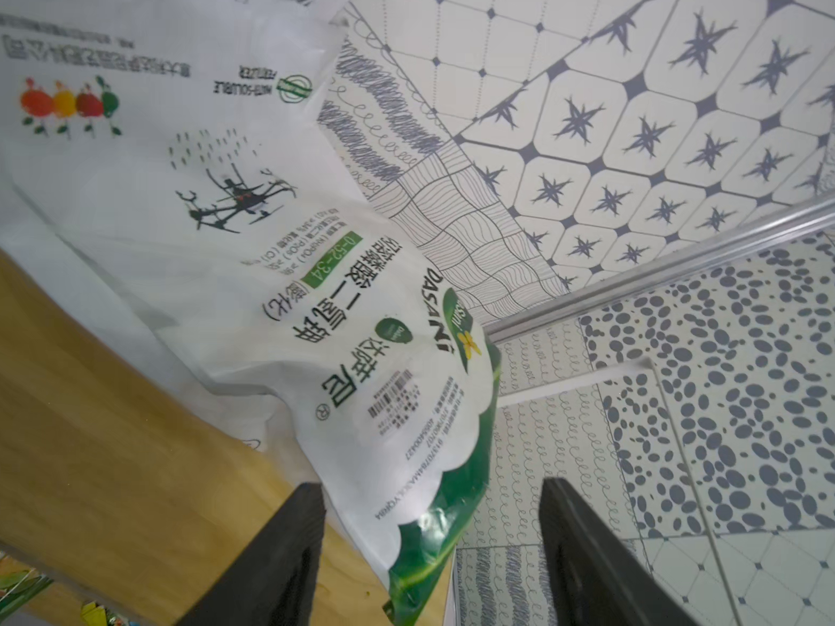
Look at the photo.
Looking at this photo's reflection in a mirror, which side of the picture is the board at [65, 406] on, left or right?
Right
Which side edge, right or left, could the board at [65, 406] reach with the shorter sideways trip?
Left
